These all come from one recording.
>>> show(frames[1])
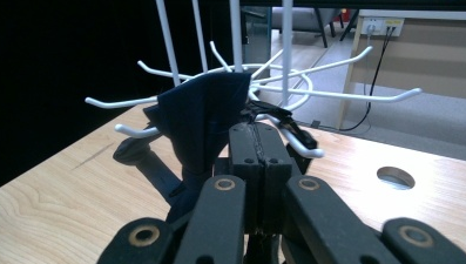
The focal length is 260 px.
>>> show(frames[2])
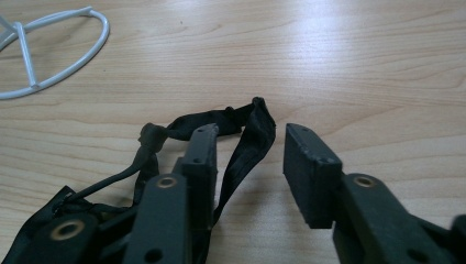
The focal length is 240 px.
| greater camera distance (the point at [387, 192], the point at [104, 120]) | point at [104, 120] |
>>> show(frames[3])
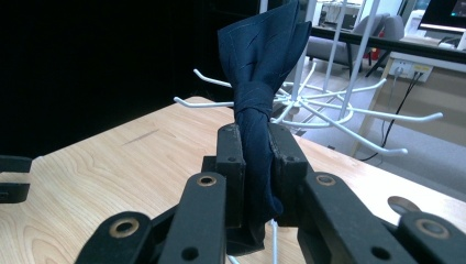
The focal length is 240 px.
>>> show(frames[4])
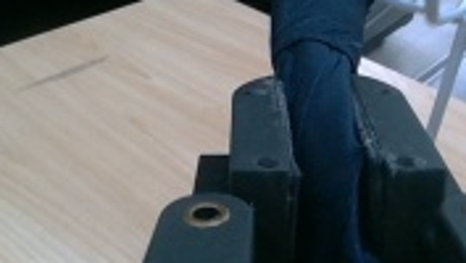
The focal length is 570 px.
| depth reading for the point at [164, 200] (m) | 0.4 |
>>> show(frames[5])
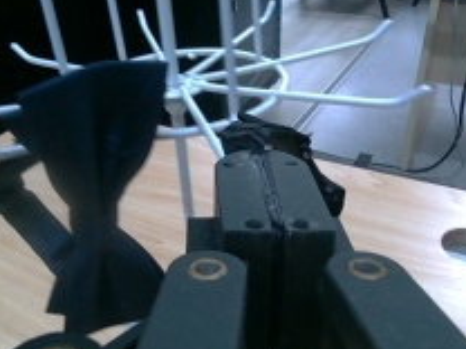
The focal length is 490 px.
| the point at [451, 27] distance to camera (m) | 1.4 |
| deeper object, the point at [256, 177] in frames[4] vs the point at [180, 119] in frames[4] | point at [180, 119] in frames[4] |
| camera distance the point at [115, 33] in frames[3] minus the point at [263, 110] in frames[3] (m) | 1.0 |
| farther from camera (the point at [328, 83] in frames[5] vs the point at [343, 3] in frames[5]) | point at [343, 3] in frames[5] |
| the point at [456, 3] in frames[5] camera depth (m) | 1.3 |
